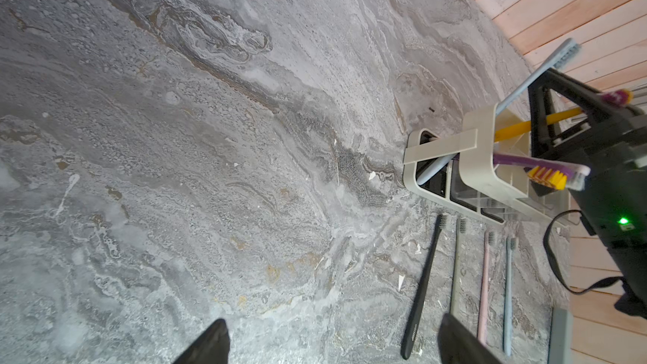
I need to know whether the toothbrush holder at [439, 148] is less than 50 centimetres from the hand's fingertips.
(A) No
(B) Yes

(B)

